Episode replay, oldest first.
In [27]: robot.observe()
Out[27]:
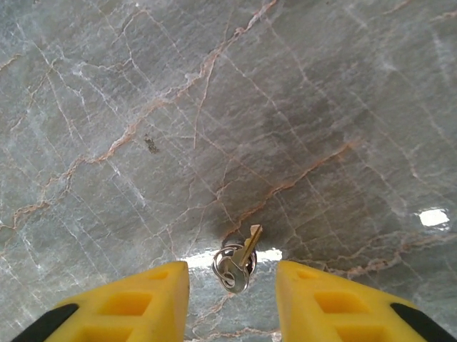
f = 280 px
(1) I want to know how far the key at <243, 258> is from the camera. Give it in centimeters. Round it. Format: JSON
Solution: {"result_cm": 10}
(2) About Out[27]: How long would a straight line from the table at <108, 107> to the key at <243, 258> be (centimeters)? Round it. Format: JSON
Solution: {"result_cm": 8}
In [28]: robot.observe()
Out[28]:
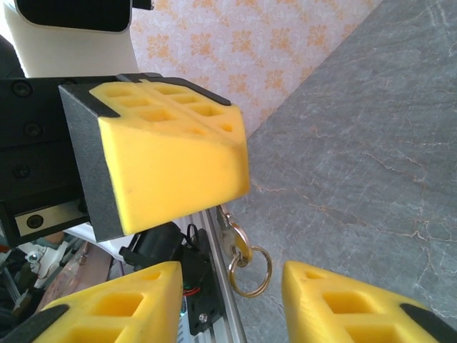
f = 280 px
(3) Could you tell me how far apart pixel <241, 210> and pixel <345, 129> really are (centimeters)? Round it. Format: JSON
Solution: {"result_cm": 24}
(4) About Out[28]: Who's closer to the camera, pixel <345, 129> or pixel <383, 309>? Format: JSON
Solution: {"result": "pixel <383, 309>"}
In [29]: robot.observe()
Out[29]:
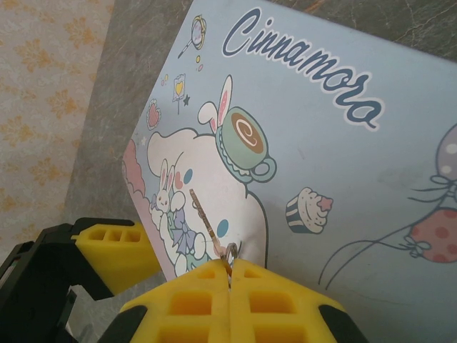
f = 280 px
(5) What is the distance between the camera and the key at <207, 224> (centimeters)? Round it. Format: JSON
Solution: {"result_cm": 12}
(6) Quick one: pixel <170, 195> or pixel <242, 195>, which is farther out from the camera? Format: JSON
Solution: {"result": "pixel <170, 195>"}
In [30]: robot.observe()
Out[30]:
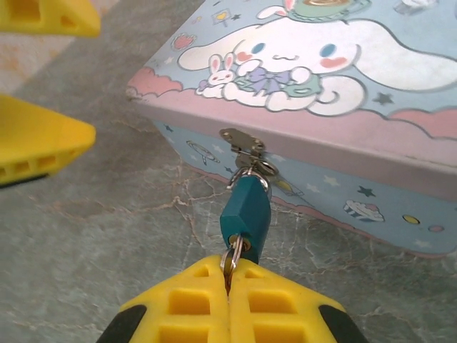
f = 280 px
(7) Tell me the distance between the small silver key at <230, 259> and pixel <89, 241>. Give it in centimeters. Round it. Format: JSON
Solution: {"result_cm": 16}
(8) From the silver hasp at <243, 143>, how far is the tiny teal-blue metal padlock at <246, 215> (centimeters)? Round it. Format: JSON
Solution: {"result_cm": 3}
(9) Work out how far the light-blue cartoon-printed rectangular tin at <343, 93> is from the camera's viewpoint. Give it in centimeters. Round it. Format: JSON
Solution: {"result_cm": 10}
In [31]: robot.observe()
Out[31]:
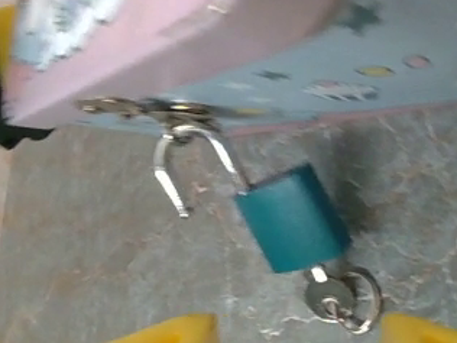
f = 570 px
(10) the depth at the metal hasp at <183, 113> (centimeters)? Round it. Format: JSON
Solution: {"result_cm": 15}
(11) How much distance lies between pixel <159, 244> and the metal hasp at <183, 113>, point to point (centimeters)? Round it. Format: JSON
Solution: {"result_cm": 13}
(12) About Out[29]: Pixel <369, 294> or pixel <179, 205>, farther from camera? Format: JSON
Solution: {"result": "pixel <179, 205>"}
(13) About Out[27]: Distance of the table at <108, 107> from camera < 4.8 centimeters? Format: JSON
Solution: {"result": false}
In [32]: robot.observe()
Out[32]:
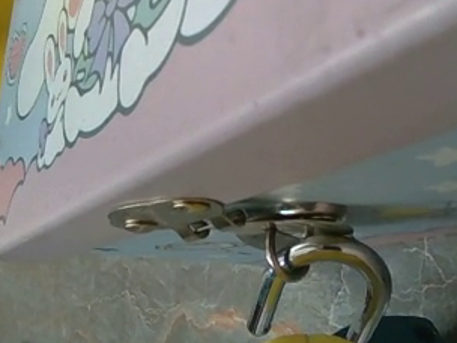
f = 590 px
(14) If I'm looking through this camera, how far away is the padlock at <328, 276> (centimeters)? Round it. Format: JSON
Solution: {"result_cm": 15}
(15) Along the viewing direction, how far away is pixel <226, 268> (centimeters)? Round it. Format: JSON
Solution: {"result_cm": 19}
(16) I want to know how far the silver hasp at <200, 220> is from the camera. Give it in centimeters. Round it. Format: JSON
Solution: {"result_cm": 8}
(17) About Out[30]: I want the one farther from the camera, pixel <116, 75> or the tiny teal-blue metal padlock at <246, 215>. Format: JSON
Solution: {"result": "pixel <116, 75>"}
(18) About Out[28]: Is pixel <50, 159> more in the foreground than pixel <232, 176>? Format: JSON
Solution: {"result": false}
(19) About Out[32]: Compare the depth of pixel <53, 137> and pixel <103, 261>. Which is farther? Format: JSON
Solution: {"result": "pixel <103, 261>"}
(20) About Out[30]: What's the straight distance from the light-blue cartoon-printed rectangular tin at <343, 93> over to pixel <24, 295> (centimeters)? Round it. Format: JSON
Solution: {"result_cm": 24}
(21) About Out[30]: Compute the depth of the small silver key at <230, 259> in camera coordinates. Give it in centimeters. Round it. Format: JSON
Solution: {"result_cm": 9}
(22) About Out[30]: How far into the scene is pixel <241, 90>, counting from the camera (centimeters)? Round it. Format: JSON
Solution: {"result_cm": 12}
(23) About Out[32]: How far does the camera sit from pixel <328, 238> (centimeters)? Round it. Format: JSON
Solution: {"result_cm": 9}
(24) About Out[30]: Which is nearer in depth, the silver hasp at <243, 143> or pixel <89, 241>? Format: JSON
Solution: {"result": "silver hasp at <243, 143>"}
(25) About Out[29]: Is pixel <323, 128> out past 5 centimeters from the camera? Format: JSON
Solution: {"result": true}
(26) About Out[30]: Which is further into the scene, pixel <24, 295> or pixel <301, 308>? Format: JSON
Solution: {"result": "pixel <24, 295>"}
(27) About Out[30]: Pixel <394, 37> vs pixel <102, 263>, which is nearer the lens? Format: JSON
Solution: {"result": "pixel <394, 37>"}
